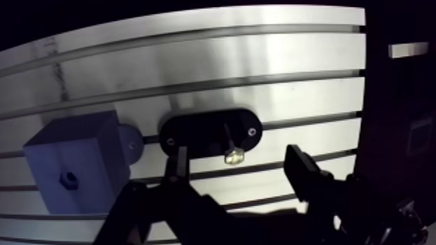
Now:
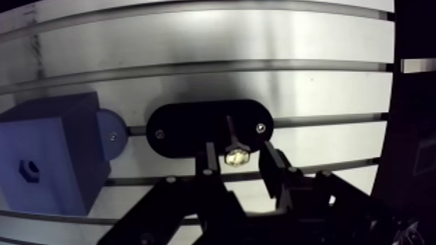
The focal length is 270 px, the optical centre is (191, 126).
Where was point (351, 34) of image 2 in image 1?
[326, 48]
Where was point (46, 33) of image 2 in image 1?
[68, 62]
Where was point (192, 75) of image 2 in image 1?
[193, 92]
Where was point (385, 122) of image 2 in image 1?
[360, 119]
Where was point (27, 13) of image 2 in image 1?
[48, 45]
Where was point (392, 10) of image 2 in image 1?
[363, 23]
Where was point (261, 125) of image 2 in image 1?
[252, 129]
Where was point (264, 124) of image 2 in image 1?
[255, 128]
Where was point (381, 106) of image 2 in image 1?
[355, 105]
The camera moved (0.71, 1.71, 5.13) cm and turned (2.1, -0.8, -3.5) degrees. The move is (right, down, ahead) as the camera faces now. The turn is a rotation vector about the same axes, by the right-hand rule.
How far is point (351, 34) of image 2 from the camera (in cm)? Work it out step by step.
Same point in image 1: (326, 48)
Lens distortion: too large to triangulate
Estimated depth ~ 19.4 cm
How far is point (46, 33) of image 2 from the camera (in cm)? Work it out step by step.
Same point in image 1: (68, 62)
Lens distortion: too large to triangulate
Estimated depth ~ 19.6 cm
